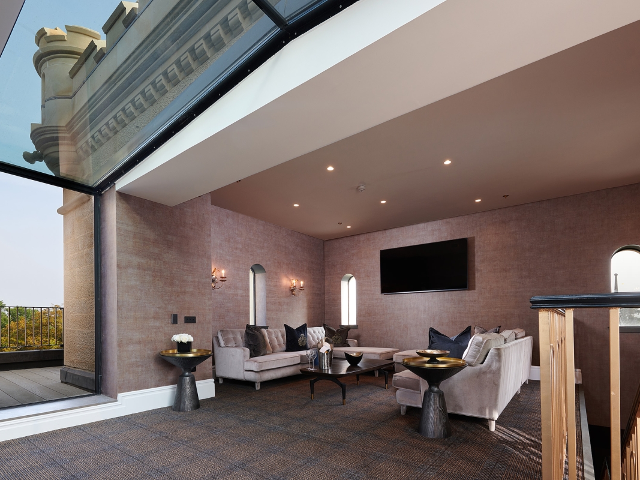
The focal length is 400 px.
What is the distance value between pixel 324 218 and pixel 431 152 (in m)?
3.48

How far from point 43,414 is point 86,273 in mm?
1526

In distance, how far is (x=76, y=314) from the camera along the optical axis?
14.8 ft

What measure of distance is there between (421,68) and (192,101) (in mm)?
1933

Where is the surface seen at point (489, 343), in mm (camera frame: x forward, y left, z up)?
(3956, -1682, -1028)

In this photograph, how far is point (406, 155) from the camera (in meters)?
4.99

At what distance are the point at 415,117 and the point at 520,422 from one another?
3.19 m

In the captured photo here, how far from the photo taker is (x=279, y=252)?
8.66 metres

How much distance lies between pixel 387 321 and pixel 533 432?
5.17m

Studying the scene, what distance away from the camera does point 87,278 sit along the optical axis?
4.60 meters

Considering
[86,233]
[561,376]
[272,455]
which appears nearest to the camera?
[561,376]

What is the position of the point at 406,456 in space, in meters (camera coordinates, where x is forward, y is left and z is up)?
(3.00, -0.66, -1.63)

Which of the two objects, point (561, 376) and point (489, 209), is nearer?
point (561, 376)

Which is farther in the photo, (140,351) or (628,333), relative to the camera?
(628,333)

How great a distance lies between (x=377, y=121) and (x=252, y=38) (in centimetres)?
104

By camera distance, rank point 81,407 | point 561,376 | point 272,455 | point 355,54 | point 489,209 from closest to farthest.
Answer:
point 561,376 → point 355,54 → point 272,455 → point 81,407 → point 489,209

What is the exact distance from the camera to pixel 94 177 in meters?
4.47

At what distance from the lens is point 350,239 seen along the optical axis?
9.62 m

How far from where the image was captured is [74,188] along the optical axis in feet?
14.9

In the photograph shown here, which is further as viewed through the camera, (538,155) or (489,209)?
(489,209)

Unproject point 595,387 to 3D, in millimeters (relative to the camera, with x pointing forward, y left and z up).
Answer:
(6352, -4406, -2350)

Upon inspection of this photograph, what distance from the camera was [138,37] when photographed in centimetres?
276

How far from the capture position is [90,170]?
4.24 metres
